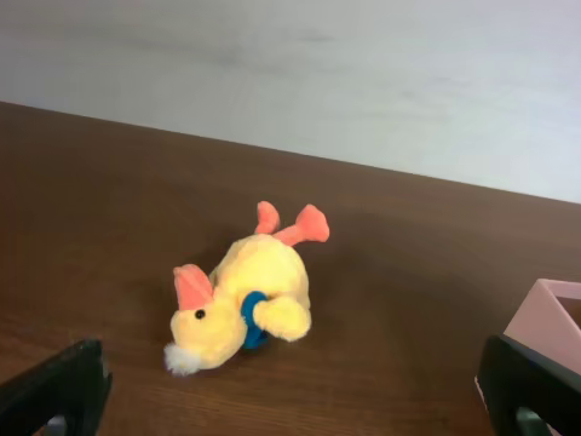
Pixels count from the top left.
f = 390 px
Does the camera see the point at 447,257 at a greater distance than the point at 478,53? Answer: No.
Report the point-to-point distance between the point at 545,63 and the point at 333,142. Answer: ~12.0 in.
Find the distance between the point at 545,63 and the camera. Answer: ~20.5 in.
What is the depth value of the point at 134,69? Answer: ~23.4 in.
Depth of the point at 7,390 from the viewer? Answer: ~2.7 in.
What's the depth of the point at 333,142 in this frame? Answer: ~24.0 in.
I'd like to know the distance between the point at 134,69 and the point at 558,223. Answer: ~25.7 in.
